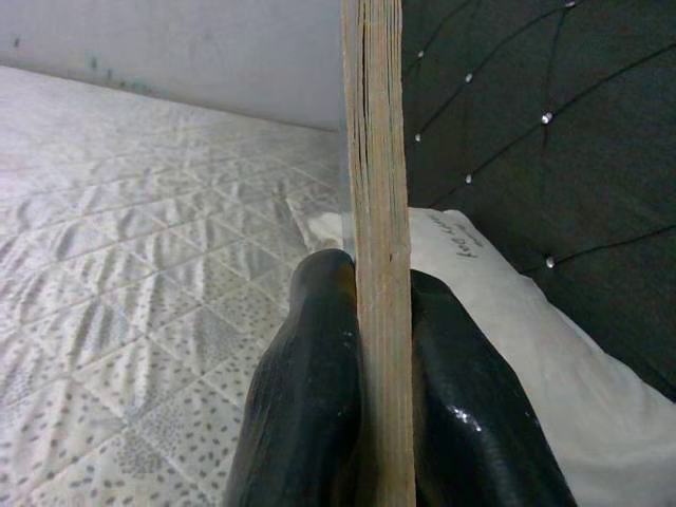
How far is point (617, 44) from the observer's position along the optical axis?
61.0 cm

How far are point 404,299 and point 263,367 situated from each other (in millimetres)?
25

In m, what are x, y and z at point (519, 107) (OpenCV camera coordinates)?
(0.319, -0.261, 0.773)

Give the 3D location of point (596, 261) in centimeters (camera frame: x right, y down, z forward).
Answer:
(36.0, 1.4, 60.6)

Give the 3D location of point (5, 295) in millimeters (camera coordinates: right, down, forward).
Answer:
(-434, 57, 551)

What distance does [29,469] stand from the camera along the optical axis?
1.309ft

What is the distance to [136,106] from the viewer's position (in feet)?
3.93

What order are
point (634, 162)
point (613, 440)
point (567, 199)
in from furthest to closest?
point (567, 199) > point (634, 162) > point (613, 440)

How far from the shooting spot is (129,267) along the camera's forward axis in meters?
0.66

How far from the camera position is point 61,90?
3.759 ft

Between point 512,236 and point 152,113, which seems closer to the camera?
point 512,236

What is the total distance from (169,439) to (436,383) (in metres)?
0.48

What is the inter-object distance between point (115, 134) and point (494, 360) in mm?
1146

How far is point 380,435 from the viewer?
0.06 meters

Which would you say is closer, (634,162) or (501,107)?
(634,162)

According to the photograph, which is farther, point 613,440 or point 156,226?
point 156,226

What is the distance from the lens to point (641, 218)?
0.55m

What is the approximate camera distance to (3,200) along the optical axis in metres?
0.71

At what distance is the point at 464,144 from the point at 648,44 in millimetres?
379

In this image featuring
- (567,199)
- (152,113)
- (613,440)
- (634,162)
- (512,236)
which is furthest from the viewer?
(152,113)

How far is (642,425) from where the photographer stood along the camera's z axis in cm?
43.5

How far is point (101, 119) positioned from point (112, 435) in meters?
0.89

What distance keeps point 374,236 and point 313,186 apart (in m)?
1.03
